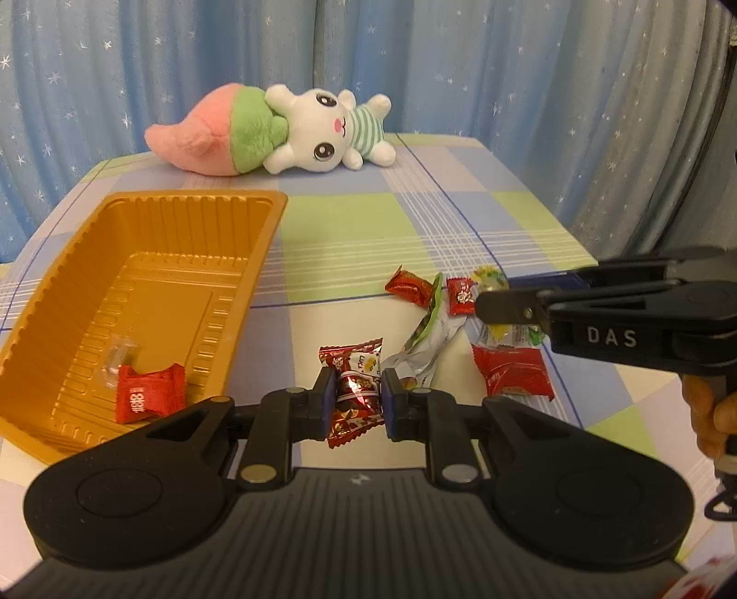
Is the checked tablecloth at x=363, y=230 nearer to the camera than the red packet at x=150, y=400, or the other way round? -> the red packet
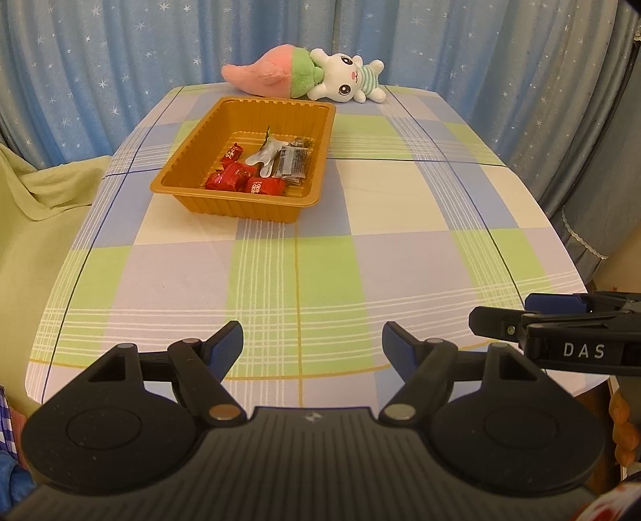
Is the checked cloth at x=361, y=261 nearer to the camera than the orange plastic tray at x=208, y=140, or the other way round? -> the checked cloth
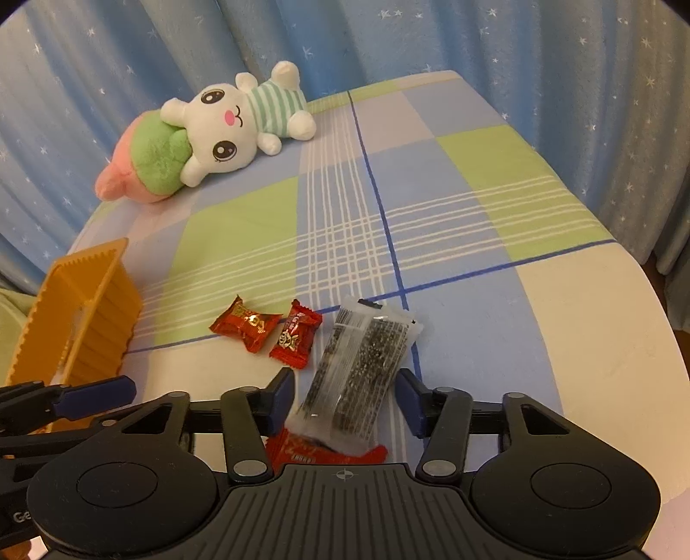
Is pixel x=610, y=190 nearer to the camera than the red wrapper at x=323, y=452, or the other way round? -> the red wrapper at x=323, y=452
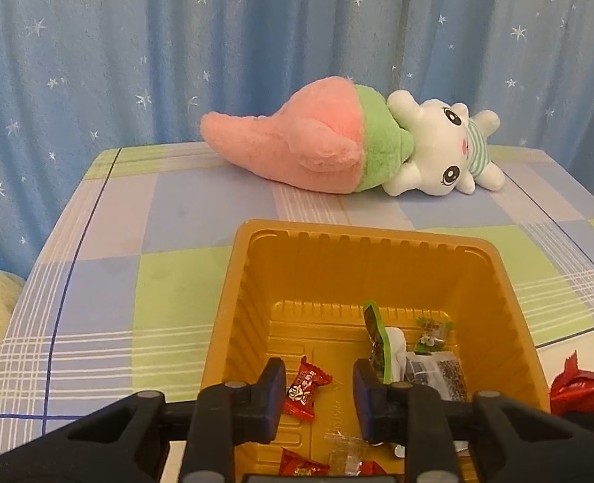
Is the green-and-white packet at x=383, y=341 nearer to the camera than the table at x=170, y=274, or the other way round? -> the green-and-white packet
